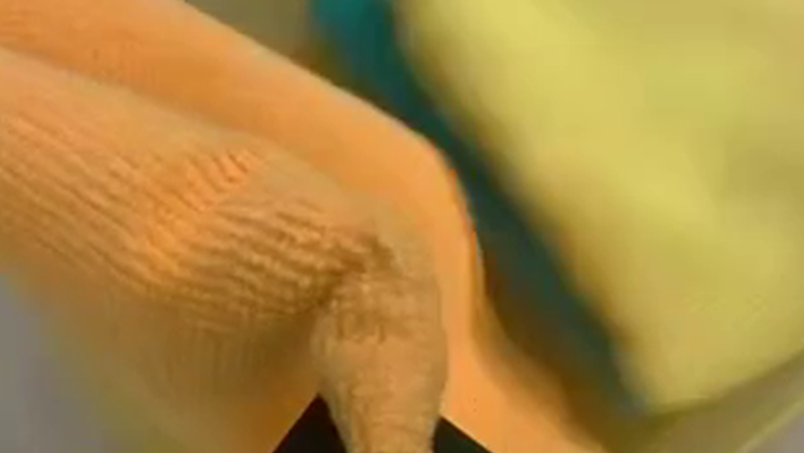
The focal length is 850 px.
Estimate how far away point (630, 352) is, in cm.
18.7
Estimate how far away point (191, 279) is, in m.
0.10
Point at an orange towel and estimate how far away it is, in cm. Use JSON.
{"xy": [219, 214], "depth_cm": 9.8}
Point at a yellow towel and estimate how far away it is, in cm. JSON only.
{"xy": [763, 105], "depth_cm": 18.7}
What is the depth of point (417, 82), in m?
0.24
